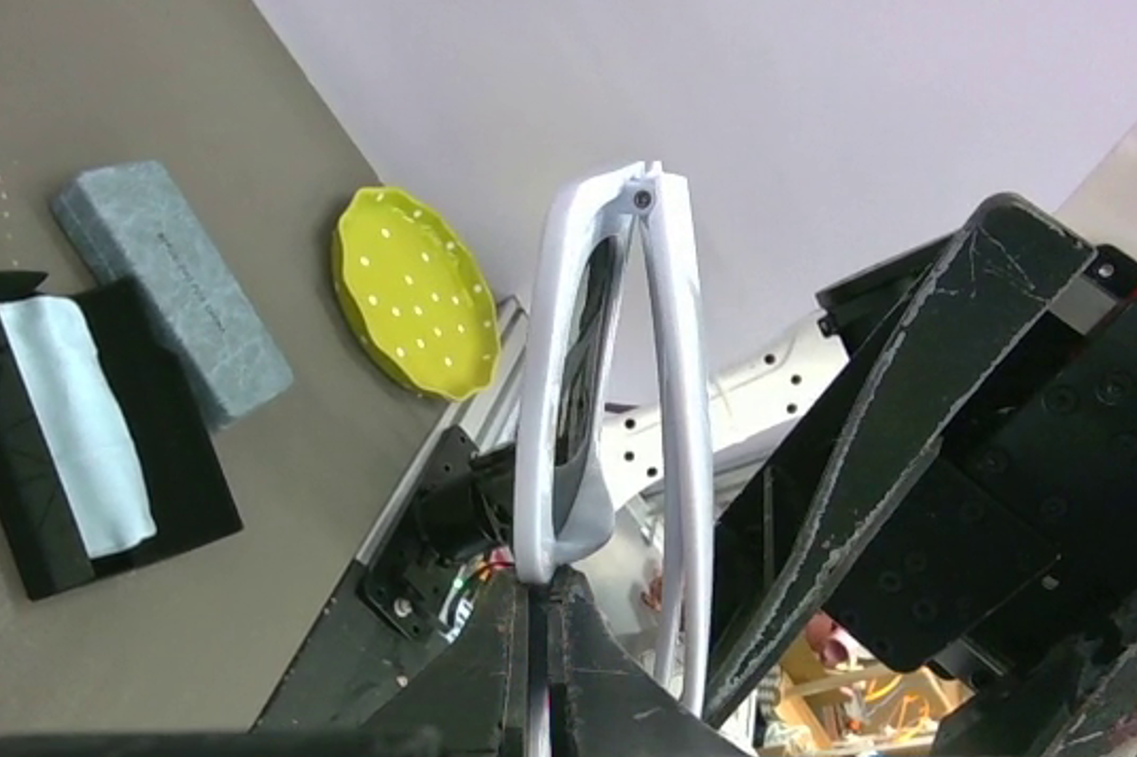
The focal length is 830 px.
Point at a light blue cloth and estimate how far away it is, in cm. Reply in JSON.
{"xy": [51, 344], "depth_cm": 44.1}
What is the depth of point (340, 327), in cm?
64.5
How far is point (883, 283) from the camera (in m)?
0.546
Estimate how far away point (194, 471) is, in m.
0.466
